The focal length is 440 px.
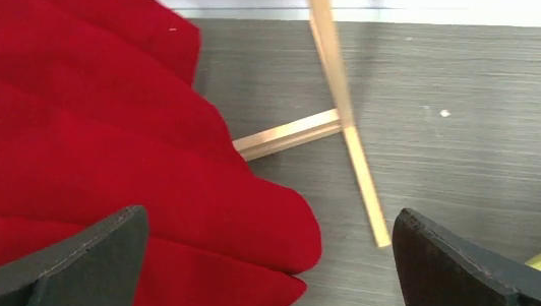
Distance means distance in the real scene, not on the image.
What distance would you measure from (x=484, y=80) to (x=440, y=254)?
41.0 centimetres

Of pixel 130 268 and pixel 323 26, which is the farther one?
pixel 323 26

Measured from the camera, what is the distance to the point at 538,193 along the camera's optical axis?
414 millimetres

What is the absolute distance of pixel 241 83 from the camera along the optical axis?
532 millimetres

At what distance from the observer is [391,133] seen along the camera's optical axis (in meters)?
0.467

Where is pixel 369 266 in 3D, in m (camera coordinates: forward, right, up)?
(0.433, 0.098, -0.113)

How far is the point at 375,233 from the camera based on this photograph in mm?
423

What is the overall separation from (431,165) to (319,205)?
0.122 metres

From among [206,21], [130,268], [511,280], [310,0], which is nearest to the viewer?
[511,280]

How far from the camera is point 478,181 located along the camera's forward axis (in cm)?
43.1

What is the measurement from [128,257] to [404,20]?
0.456m

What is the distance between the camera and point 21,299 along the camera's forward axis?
7.7 cm

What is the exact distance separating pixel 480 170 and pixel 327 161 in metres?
0.153

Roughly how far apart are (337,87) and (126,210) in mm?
258

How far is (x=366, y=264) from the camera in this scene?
434 millimetres

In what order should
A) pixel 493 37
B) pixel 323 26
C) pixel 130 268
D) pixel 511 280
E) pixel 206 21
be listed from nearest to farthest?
1. pixel 511 280
2. pixel 130 268
3. pixel 323 26
4. pixel 493 37
5. pixel 206 21

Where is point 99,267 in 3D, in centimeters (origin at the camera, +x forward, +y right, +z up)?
(10.9, -4.3, -2.9)

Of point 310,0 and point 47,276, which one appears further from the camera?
point 310,0

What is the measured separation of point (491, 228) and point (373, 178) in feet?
0.398

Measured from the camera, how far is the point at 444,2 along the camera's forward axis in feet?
1.610

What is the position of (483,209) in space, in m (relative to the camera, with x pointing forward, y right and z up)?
(0.422, 0.207, -0.055)

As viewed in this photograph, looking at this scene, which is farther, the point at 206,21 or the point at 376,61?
the point at 206,21

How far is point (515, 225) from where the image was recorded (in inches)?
16.20
